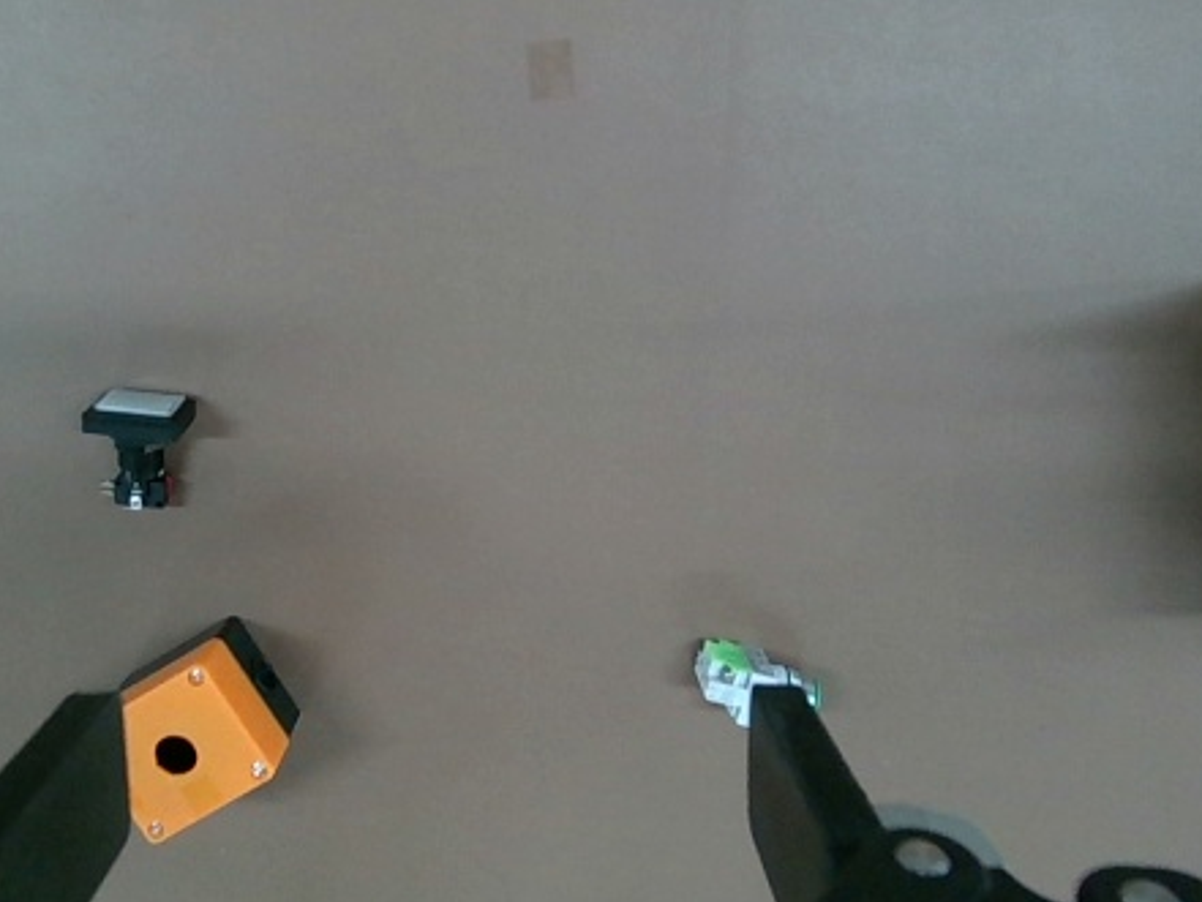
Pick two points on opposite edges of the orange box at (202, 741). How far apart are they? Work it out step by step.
Real size ≈ 7.9 cm
Edges: (157, 662), (234, 797)
Size in the image = sqrt((234 - 157)^2 + (797 - 662)^2) = 155 px
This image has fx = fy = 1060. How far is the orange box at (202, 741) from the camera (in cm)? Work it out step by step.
Distance = focal length * real size / size in the image = 1060 * 7.9 / 155 = 54.0 cm
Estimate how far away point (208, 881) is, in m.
0.610
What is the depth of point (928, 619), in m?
0.579
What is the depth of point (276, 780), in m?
0.601
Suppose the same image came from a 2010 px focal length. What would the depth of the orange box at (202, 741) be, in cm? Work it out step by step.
Distance = focal length * real size / size in the image = 2010 * 7.9 / 155 = 102.4 cm
